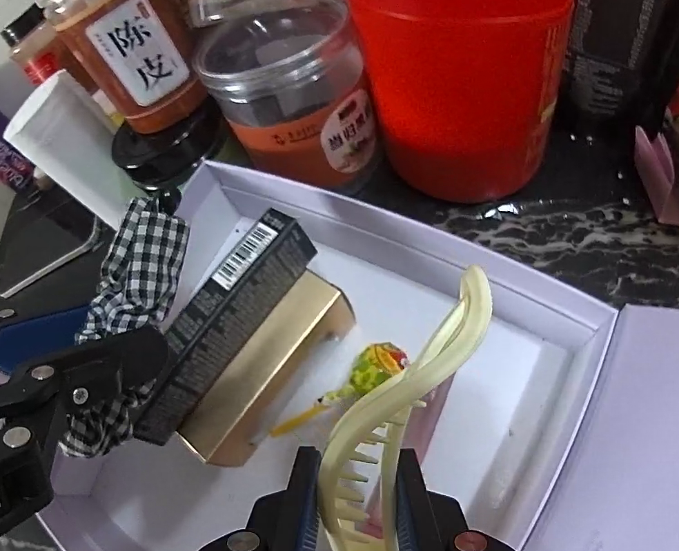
Which object has the greater depth, the surface at [469, 104] or the scrunchie at [137, 270]? Return JSON.
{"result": "surface at [469, 104]"}

Which object has the greater depth, the surface at [488, 47] or the surface at [387, 547]? Return JSON.
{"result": "surface at [488, 47]"}

Which object has the greater depth, the surface at [392, 536] or the surface at [612, 177]? Return JSON.
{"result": "surface at [612, 177]"}

Please estimate how far the scrunchie at [137, 270] lies from the surface at [469, 104]. Answer in centimetres. Return JSON.
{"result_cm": 15.0}

What is the depth value of the surface at [182, 394]? Answer in centimetres. Return JSON.
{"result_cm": 16.8}

Give the depth of the surface at [662, 43] relative to the camera. Answer in centimetres. Return JSON.
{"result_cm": 15.2}

Determine the distance from the surface at [182, 394] to the surface at [387, 547]. Answer in centimetres. Return JSON.
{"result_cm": 10.9}

